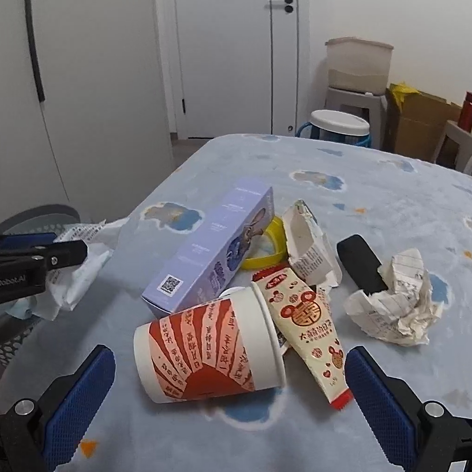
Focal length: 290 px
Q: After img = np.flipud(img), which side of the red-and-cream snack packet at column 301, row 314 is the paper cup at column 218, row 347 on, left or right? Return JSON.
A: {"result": "left"}
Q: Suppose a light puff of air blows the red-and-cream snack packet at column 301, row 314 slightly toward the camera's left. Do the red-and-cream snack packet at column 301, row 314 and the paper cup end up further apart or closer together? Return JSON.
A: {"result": "closer together"}
